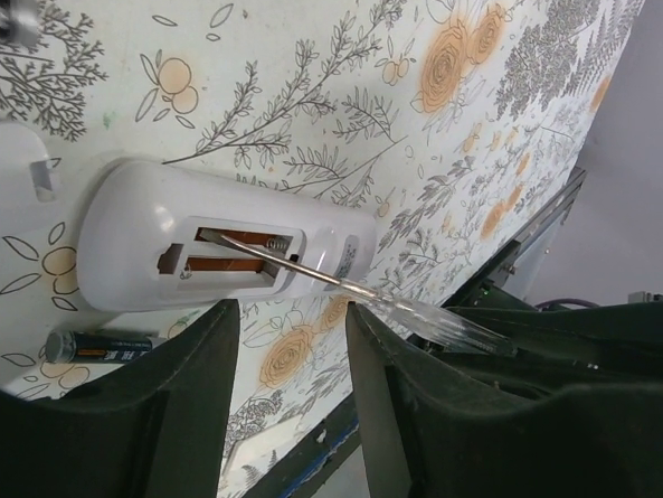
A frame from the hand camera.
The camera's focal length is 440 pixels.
To be in line with the screwdriver seen at column 431, row 321, the fingertips should slide 5 cm to the right.
